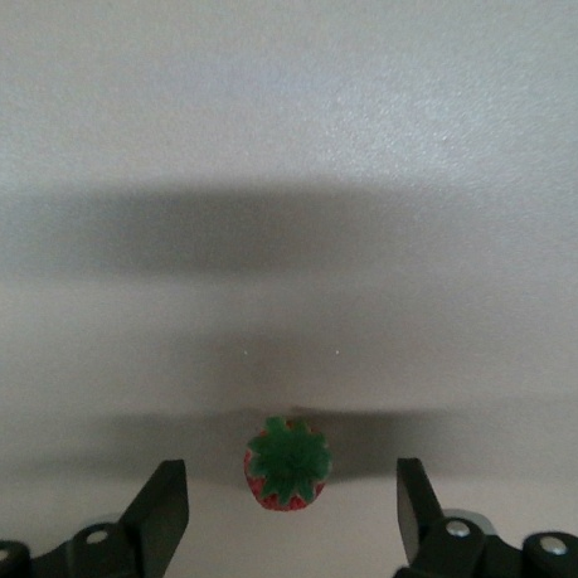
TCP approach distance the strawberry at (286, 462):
1 cm.
